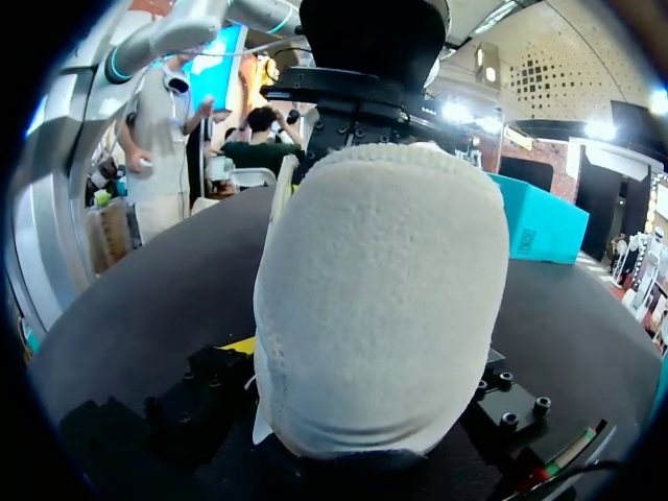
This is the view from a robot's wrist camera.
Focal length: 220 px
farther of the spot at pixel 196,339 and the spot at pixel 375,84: The spot at pixel 196,339
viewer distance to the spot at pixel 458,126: 111 mm
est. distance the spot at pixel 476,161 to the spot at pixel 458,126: 4361 mm
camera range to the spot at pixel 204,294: 176 mm
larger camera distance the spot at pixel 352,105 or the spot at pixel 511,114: The spot at pixel 511,114
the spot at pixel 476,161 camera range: 3364 mm
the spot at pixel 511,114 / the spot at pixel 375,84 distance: 7071 mm
